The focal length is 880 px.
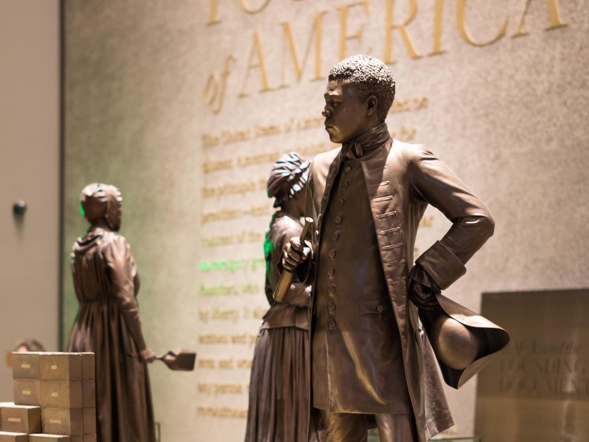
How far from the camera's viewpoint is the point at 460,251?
316 cm

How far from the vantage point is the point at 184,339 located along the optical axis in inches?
349

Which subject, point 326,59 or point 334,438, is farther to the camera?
point 326,59

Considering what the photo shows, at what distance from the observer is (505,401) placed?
6102 millimetres

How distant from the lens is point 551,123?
6184mm

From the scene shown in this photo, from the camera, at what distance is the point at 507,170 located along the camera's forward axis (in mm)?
6383

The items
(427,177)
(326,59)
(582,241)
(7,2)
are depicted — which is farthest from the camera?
(7,2)

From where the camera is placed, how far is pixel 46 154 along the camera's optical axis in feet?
32.7

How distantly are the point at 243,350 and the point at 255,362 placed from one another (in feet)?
9.65

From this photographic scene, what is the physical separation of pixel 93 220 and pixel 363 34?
9.15 ft

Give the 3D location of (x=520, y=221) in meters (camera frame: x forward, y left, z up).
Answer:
(6.29, -1.61, -0.01)

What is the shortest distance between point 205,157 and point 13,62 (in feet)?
8.37

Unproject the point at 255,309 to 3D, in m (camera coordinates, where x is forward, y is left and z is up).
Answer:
(8.23, 0.36, -0.82)

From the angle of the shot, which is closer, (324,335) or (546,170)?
(324,335)

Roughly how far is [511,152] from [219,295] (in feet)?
11.1

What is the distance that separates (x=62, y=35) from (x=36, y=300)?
3.07 m

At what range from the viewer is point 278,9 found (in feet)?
27.0

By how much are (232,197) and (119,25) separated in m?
2.64

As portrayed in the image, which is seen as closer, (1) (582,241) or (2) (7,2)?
(1) (582,241)

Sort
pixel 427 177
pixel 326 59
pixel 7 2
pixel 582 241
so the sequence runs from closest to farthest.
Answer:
pixel 427 177 < pixel 582 241 < pixel 326 59 < pixel 7 2

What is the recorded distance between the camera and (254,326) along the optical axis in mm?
8219

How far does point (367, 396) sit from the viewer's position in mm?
3166

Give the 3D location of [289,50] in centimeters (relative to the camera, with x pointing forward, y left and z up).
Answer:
(809, 5, 155)
